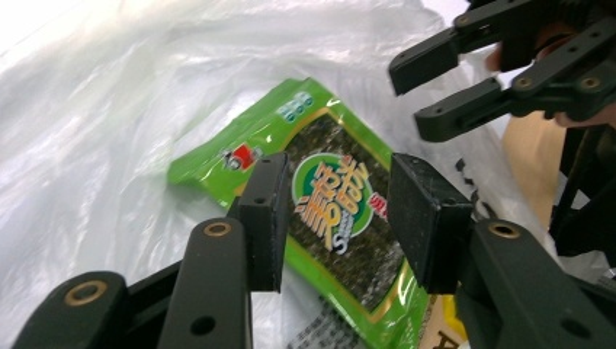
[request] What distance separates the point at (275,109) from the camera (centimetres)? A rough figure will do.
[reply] ~19 centimetres.
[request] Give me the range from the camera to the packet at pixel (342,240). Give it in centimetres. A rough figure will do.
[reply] ~17 centimetres.
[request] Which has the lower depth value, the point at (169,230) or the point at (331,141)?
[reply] The point at (169,230).
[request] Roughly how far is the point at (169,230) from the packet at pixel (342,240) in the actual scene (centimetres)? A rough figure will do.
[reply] ~9 centimetres.
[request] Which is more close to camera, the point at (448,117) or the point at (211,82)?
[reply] The point at (448,117).
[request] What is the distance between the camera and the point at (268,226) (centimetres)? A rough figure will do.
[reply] ~8 centimetres.
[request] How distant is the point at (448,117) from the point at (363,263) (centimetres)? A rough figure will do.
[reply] ~9 centimetres.
